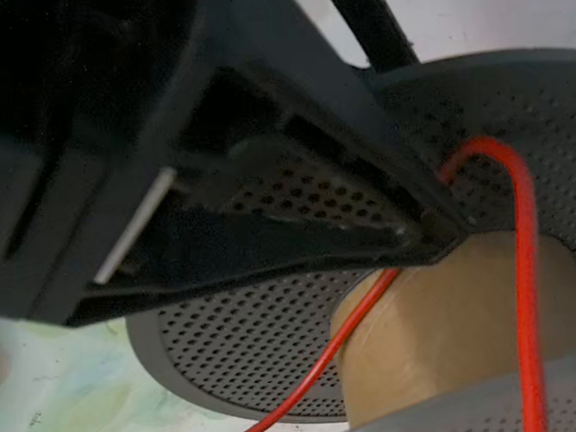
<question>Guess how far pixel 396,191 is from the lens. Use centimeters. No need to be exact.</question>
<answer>The depth of pixel 396,191 is 12 cm.</answer>
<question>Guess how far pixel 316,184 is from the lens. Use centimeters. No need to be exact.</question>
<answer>The depth of pixel 316,184 is 11 cm.</answer>
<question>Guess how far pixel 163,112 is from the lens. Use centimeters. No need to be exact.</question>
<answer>The depth of pixel 163,112 is 8 cm.</answer>
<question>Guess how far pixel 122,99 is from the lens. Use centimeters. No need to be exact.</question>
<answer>The depth of pixel 122,99 is 9 cm.</answer>
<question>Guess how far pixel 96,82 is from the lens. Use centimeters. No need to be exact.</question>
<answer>The depth of pixel 96,82 is 9 cm.</answer>
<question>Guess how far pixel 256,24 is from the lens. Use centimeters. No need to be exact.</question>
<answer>The depth of pixel 256,24 is 8 cm.</answer>
